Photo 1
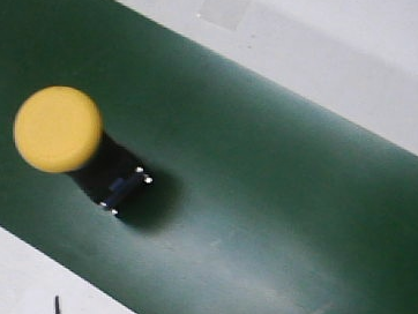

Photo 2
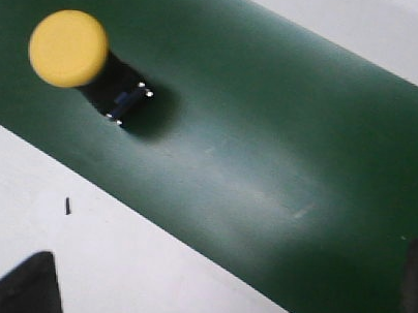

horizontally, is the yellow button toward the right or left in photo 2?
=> left
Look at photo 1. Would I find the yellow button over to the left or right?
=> left
